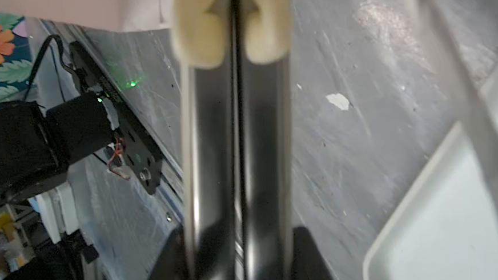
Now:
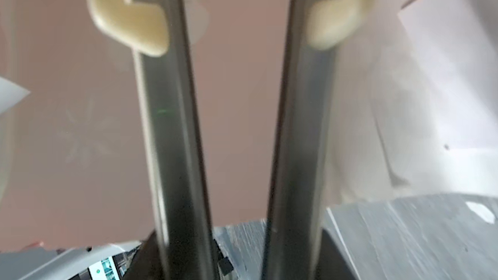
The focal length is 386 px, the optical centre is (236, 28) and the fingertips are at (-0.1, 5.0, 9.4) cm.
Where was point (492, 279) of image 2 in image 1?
[344, 166]
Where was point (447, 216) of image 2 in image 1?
[310, 116]
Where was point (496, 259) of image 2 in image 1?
[348, 145]
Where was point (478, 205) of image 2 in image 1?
[336, 95]
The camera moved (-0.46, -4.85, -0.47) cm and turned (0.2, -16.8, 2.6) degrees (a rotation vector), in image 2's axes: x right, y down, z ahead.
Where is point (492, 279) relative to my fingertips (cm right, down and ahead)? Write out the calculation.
In image 1: (344, 166)
Lens distortion: small
Corrected for the turn = (344, 166) rotated by (-0.2, 16.8, -2.6) degrees = (489, 179)
Disparity in y = 179 - 279 = -100 px
Pixels from centre = 179 - 28 = 151 px
Depth = (focal length * move down - pixels from centre * move ahead) / disparity = (386 * (-4.85) - 151 * (-0.47)) / (-100) = (-1872.1 - (-70.97)) / (-100) = -1801.13 / (-100) = 18.0 cm
Right of the camera ≈ 11.9 cm
Down from the camera ≈ 11.1 cm
From the fingertips = (right, down, depth) - fingertips = (11.9, 11.1, 18.0) - (-0.1, 5.0, 9.4) = (12.0, 6.1, 8.6) cm
Between the fingers? no
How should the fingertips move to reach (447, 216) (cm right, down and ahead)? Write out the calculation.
In image 1: (310, 116)
Lens distortion: small
Corrected for the turn = (310, 116) rotated by (-0.2, 16.8, -2.6) degrees = (443, 121)
Disparity in y = 121 - 216 = -95 px
Pixels from centre = 121 - 28 = 93 px
Depth = (focal length * move down - pixels from centre * move ahead) / disparity = (386 * (-4.85) - 93 * (-0.47)) / (-95) = (-1872.1 - (-43.71)) / (-95) = -1828.39 / (-95) = 19.2 cm
Right of the camera ≈ 10.4 cm
Down from the camera ≈ 8.8 cm
From the fingertips = (right, down, depth) - fingertips = (10.4, 8.8, 19.2) - (-0.1, 5.0, 9.4) = (10.5, 3.8, 9.8) cm
Between the fingers? no
